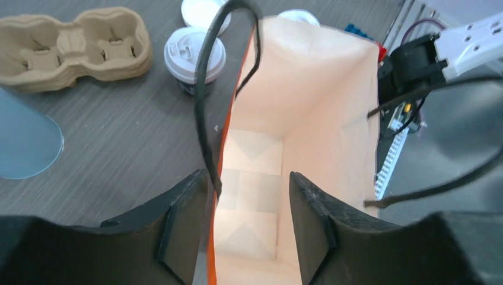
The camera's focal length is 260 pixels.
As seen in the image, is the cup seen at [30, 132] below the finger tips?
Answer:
no
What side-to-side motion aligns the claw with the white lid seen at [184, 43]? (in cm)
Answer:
left by 9.6
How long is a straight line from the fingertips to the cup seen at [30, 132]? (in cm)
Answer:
33.4
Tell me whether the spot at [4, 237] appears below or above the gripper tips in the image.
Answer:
below
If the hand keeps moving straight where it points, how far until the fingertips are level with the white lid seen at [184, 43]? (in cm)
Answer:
27.0
